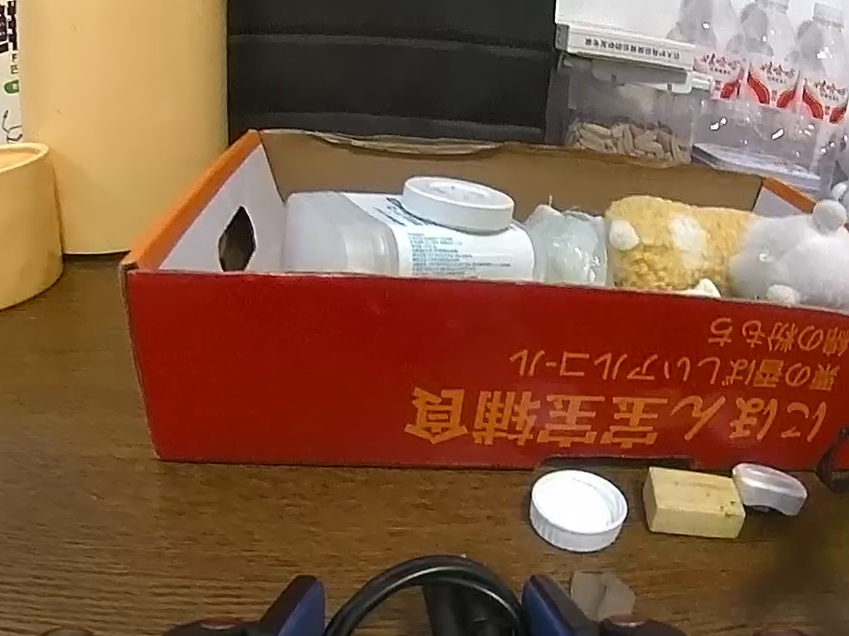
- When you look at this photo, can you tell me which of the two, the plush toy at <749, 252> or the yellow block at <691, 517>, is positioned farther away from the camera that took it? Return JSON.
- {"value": "plush toy"}
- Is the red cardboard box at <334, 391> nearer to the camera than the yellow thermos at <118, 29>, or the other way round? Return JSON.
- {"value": "red cardboard box"}
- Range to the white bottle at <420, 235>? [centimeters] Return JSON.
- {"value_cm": 22.6}
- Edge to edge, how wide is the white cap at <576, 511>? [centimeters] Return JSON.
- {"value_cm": 3.1}
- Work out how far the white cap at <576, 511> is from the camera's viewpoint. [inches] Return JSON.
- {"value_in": 8.2}
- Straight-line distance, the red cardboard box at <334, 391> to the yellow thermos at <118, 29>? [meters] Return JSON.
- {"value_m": 0.281}
